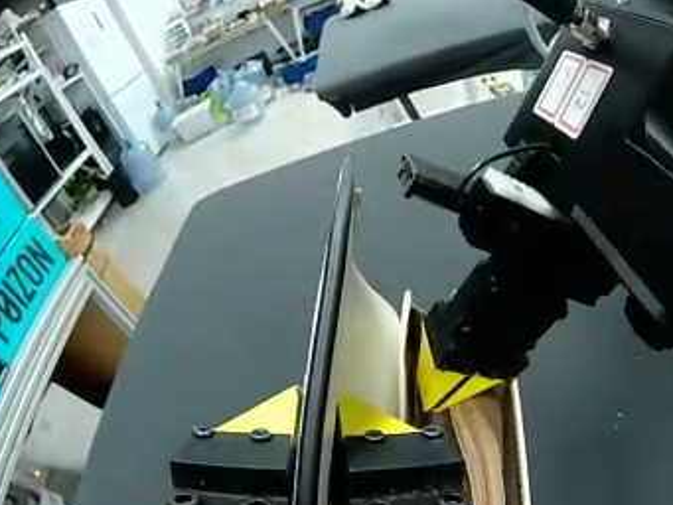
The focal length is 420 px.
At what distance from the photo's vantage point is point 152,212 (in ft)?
10.054

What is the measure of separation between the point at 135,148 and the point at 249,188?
3.124 metres

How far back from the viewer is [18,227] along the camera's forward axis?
77.5cm

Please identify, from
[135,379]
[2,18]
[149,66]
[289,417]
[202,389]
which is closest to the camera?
[289,417]

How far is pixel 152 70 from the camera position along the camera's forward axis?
4.155m

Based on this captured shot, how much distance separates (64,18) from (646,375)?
4445 mm

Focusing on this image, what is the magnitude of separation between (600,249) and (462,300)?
3.05 inches

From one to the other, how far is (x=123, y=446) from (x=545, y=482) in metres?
0.425

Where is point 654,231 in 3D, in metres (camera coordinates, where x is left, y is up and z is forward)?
(-0.069, 0.004, 0.071)

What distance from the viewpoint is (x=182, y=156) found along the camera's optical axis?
12.478 feet

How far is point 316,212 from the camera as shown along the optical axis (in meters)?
0.598

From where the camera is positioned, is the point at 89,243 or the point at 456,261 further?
the point at 89,243

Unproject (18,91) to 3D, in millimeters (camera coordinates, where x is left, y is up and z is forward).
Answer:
(2596, 1320, 2510)

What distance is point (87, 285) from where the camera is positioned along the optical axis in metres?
0.905

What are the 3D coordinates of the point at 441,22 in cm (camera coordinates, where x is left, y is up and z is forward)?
(-34.0, 72.6, 115.5)

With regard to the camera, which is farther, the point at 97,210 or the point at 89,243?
the point at 97,210

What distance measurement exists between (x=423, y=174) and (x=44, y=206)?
132.65 inches

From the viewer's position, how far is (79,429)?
100.3cm

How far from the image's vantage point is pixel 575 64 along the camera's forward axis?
10.4cm

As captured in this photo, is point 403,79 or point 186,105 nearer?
point 403,79

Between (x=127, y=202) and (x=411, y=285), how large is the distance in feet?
11.768

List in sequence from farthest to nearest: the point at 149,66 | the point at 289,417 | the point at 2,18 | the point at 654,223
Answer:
the point at 149,66, the point at 2,18, the point at 289,417, the point at 654,223

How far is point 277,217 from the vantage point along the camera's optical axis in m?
0.629
